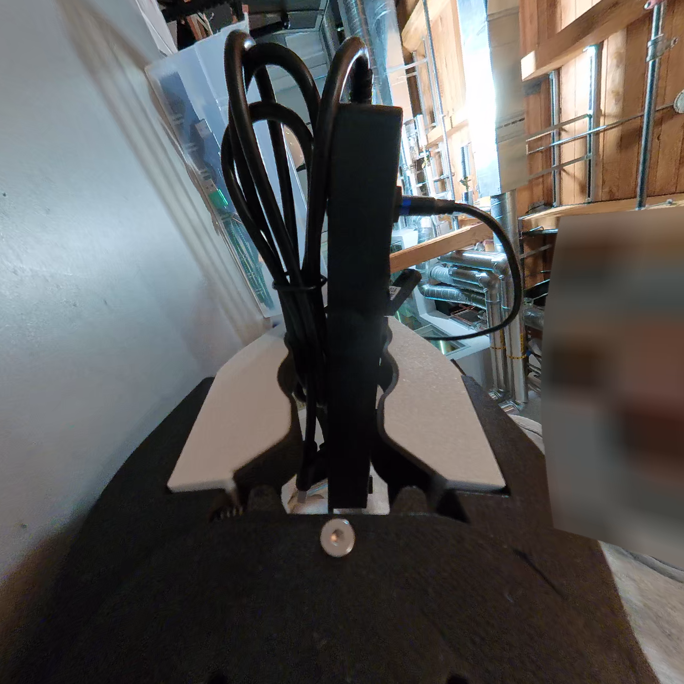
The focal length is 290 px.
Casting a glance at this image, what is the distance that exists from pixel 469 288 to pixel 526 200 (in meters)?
1.03

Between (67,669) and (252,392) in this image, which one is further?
(252,392)

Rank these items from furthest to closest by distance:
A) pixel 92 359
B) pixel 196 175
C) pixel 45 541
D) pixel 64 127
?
pixel 196 175 → pixel 64 127 → pixel 92 359 → pixel 45 541

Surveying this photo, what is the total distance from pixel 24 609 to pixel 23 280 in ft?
0.24

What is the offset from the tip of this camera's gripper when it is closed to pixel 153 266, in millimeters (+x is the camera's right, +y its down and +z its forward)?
(-95, -29, 2)

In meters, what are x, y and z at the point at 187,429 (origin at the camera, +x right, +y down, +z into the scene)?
(-0.040, 0.023, 0.074)

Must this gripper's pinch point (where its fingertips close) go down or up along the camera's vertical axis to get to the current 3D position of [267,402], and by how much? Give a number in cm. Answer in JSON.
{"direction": "down", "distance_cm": 2.7}

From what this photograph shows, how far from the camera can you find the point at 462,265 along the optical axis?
3.15 m

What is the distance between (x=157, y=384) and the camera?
11.5cm

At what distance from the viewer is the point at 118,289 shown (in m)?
0.11

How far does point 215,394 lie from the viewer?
0.280 feet

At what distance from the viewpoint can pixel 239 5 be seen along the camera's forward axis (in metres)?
0.99

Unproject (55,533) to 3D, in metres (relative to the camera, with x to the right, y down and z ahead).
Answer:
(-0.062, 0.041, 0.062)

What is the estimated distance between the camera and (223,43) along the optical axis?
0.828 feet

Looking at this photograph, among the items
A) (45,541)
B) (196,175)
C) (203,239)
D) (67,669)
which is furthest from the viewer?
(196,175)

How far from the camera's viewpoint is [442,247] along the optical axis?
3048mm

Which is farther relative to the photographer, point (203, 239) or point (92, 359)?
point (203, 239)

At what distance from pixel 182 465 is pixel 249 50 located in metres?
0.11

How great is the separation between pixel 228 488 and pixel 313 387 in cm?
6.1

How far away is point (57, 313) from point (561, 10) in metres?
3.88

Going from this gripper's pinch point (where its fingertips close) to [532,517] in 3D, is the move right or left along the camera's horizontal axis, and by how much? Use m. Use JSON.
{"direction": "right", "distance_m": 0.039}

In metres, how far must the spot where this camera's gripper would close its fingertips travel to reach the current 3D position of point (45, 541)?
0.12

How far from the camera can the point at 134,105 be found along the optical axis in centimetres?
20.4

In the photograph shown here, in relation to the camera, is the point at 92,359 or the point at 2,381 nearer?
the point at 2,381

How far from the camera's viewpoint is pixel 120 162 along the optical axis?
153mm

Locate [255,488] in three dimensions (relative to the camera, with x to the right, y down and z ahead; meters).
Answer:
(-0.018, 0.031, 0.060)
